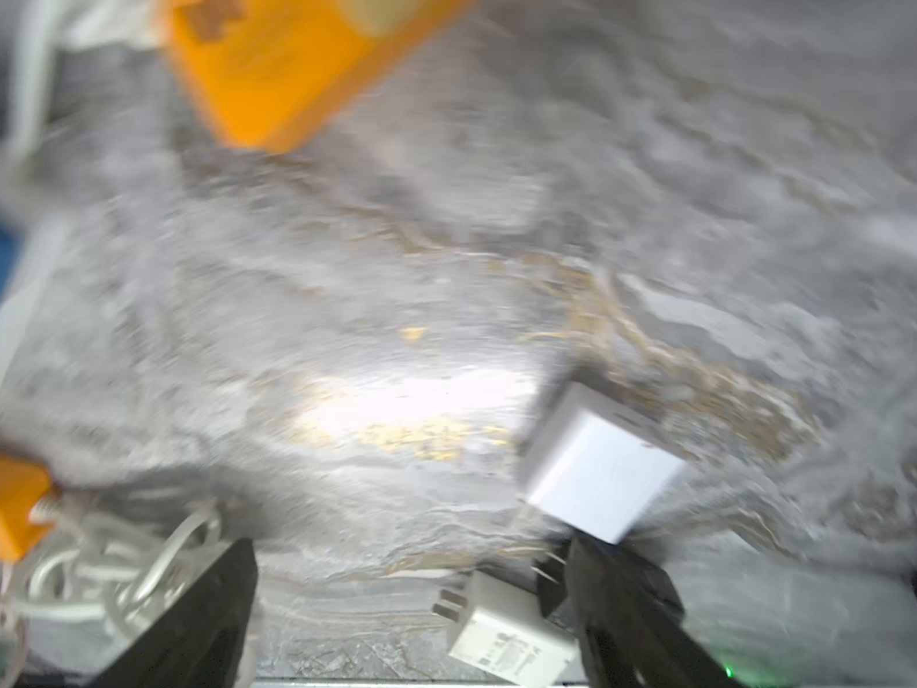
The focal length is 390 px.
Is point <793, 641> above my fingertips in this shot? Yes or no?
No.
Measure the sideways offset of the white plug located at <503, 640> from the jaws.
I'd say 4.6 centimeters right.
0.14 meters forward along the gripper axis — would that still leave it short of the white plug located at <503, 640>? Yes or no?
No.
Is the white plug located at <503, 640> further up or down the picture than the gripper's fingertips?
The white plug located at <503, 640> is further down in the picture.
